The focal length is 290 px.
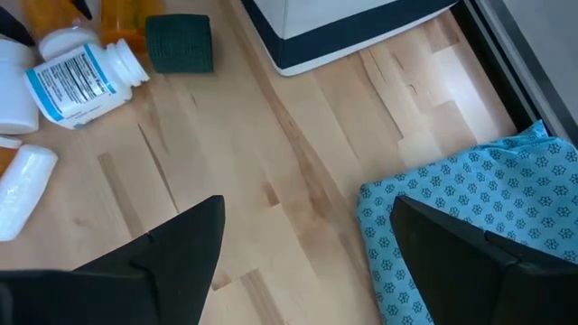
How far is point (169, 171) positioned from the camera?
0.272 m

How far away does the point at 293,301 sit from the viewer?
0.887 feet

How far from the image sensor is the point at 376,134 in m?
0.303

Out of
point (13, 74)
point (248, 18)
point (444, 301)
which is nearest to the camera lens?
point (444, 301)

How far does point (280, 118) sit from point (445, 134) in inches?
7.00

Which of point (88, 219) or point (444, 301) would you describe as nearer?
point (444, 301)

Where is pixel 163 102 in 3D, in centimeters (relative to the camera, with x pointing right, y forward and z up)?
(-11.9, 28.0, 5.8)

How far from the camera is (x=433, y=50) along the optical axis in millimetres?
325

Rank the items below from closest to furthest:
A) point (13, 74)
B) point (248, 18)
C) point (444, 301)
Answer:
point (444, 301) < point (13, 74) < point (248, 18)

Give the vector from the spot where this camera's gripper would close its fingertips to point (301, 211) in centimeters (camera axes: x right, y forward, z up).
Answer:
(0.2, 17.4, -2.9)

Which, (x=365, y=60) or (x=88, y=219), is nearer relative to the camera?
(x=88, y=219)

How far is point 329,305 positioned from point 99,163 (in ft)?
0.814

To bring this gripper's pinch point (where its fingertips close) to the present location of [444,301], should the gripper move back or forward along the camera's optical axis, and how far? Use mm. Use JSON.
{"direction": "back", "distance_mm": 31}

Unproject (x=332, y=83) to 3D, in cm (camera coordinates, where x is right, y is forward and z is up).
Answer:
(4.6, 30.5, 8.2)

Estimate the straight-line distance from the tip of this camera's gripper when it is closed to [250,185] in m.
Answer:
0.177

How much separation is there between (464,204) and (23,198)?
380mm

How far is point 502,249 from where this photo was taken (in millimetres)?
66

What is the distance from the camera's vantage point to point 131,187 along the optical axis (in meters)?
0.266

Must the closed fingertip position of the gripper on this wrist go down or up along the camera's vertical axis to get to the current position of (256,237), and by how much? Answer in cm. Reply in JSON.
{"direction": "down", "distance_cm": 5.2}

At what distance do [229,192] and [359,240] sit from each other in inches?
5.27

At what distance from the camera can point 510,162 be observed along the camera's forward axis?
10.78 inches

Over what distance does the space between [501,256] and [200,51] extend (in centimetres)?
25.9

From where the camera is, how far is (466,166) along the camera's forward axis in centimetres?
27.6

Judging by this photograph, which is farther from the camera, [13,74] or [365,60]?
[365,60]

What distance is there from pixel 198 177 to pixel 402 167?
0.667 ft

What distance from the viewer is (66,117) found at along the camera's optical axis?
0.236 metres

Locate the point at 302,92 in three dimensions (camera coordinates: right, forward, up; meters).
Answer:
(0.014, 0.299, 0.071)
